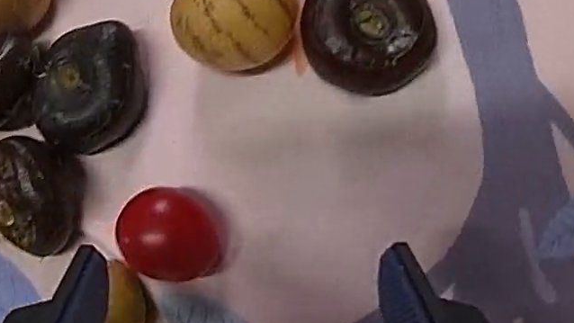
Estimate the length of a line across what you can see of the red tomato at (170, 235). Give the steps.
Physical size ≈ 3.0 cm
Edge pixels: (170, 187), (170, 282)
Apparent size = 282 - 187 = 95 px
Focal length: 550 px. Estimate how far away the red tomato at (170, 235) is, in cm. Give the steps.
Depth = focal length * physical size / apparent size = 550 * 3.0 / 95 = 17.4 cm
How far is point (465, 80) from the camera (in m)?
0.168
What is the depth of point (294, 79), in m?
0.186
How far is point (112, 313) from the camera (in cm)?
16.3
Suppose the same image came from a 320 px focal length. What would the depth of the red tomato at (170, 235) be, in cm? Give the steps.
Depth = focal length * physical size / apparent size = 320 * 3.0 / 95 = 10.1 cm
